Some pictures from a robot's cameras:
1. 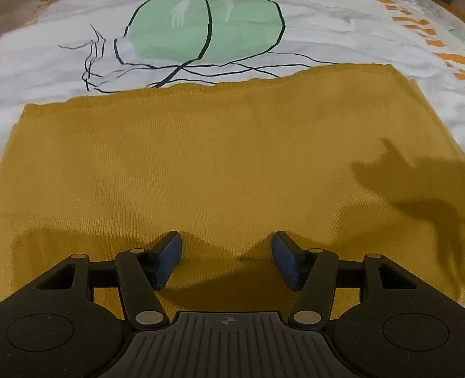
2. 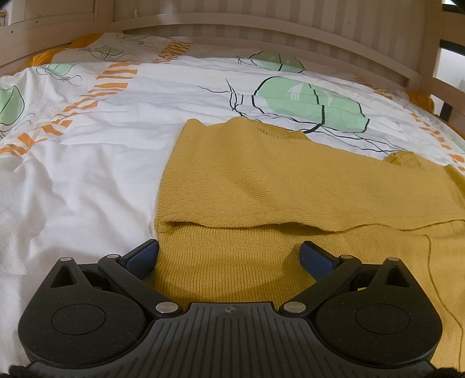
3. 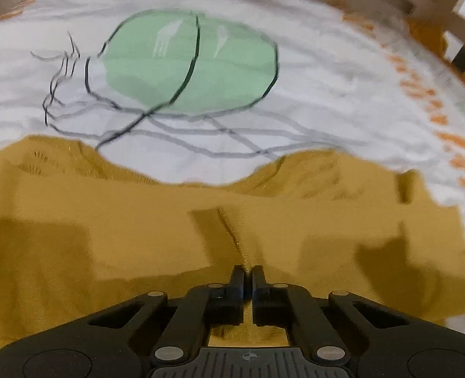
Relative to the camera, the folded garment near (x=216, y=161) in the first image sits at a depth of 183 mm.
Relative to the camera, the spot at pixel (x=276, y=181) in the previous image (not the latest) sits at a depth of 173 mm.
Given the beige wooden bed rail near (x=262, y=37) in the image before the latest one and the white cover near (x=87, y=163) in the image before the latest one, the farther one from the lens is the beige wooden bed rail.
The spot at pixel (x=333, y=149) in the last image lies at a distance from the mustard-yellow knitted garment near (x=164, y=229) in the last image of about 173 mm.
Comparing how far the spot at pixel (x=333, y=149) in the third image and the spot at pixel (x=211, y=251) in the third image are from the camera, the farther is the spot at pixel (x=333, y=149) in the third image.
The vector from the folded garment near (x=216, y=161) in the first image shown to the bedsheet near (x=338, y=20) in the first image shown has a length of 337 mm.
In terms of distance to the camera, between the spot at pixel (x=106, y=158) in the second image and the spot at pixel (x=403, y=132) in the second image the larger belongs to the spot at pixel (x=403, y=132) in the second image.
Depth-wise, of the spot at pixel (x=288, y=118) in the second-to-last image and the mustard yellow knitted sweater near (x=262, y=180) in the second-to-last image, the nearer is the mustard yellow knitted sweater near (x=262, y=180) in the second-to-last image.
